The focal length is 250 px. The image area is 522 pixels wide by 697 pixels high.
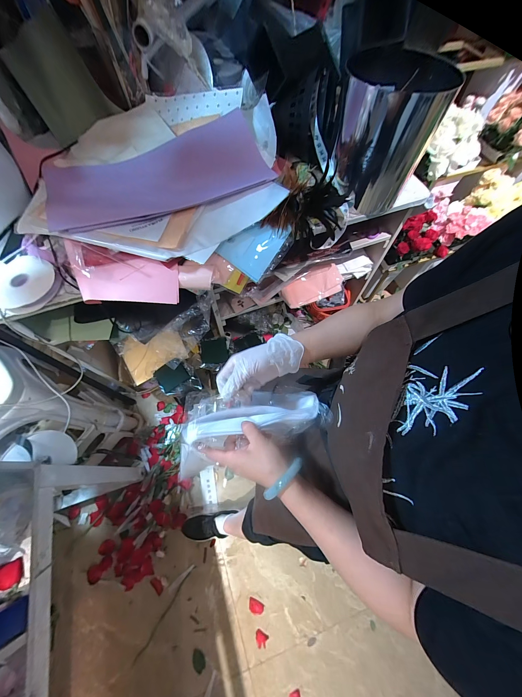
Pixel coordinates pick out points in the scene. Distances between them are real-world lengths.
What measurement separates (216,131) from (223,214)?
0.347 metres

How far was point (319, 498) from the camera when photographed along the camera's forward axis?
1.073 ft

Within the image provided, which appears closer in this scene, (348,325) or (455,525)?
(455,525)

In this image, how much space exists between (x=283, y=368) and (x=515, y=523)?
28.7 centimetres

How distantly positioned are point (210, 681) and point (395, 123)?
5.900 ft

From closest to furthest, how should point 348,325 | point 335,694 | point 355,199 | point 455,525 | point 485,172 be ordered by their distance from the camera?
1. point 455,525
2. point 348,325
3. point 355,199
4. point 335,694
5. point 485,172

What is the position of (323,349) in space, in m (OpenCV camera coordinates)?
(0.107, 0.001, 0.421)

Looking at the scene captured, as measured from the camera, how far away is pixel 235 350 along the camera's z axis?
109.2cm

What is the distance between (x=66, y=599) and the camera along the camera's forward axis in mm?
939

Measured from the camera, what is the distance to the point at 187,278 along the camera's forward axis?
0.635 metres

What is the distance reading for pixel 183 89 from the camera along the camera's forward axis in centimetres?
86.5

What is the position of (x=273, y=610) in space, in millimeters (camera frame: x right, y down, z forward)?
(47, 1005, 951)

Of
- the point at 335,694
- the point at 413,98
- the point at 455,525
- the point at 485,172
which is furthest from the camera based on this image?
the point at 485,172

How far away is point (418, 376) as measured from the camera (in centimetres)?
25.2

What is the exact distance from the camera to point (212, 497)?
1093 millimetres

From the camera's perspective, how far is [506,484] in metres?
0.168

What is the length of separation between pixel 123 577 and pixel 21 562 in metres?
0.675

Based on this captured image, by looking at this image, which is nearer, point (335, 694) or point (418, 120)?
point (418, 120)

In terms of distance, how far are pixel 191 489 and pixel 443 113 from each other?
1487mm

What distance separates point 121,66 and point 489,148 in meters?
1.582

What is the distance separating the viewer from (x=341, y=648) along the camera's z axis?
0.924 metres

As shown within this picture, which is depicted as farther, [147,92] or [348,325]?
[147,92]

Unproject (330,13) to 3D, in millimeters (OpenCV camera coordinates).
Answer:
(221, -1061, 785)
